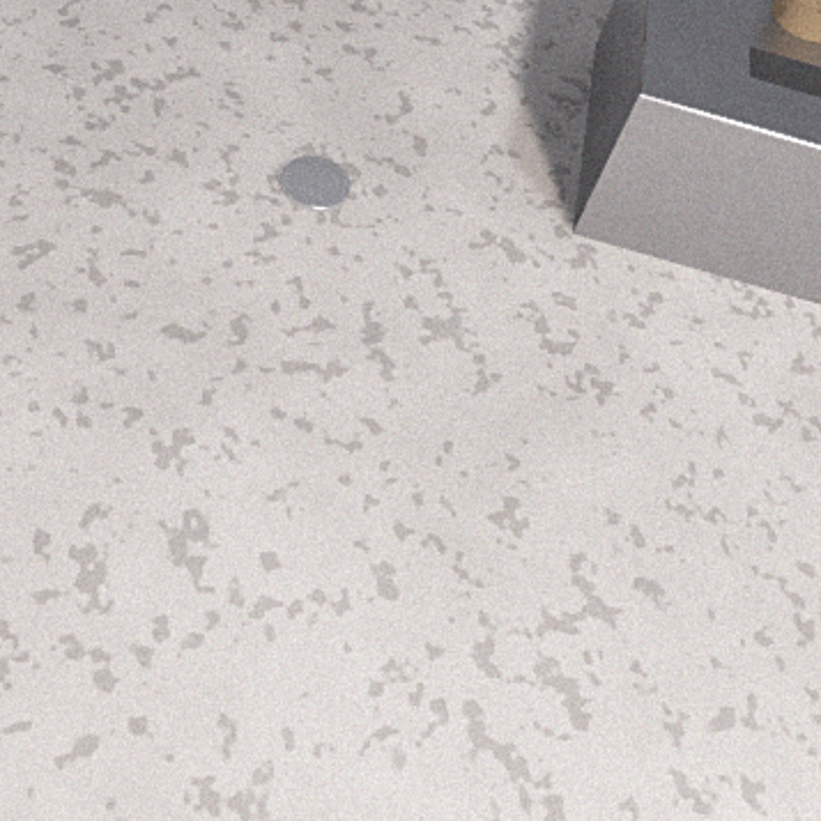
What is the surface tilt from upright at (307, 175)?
90°

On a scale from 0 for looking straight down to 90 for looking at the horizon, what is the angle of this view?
36°

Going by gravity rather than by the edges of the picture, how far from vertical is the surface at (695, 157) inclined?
0°

